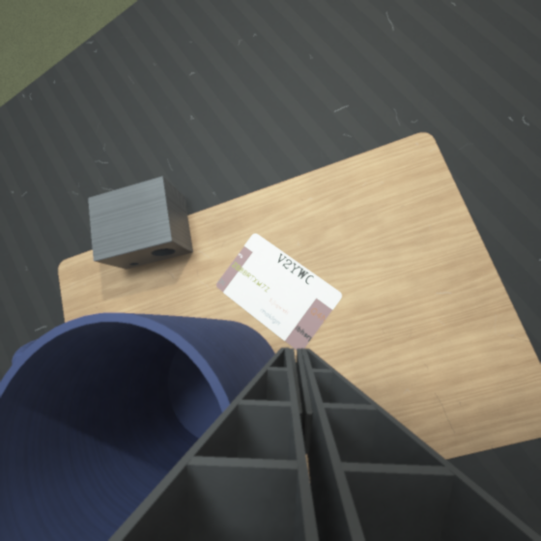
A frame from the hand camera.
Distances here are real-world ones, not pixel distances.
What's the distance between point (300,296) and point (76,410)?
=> 15 centimeters.
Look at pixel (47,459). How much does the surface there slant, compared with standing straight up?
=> 1°.
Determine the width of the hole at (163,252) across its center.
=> 2 centimeters.
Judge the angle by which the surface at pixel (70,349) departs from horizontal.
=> 89°.
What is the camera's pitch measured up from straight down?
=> 13°.
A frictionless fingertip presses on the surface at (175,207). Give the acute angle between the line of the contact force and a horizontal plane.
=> 0°.
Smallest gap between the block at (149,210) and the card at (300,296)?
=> 3 centimeters.
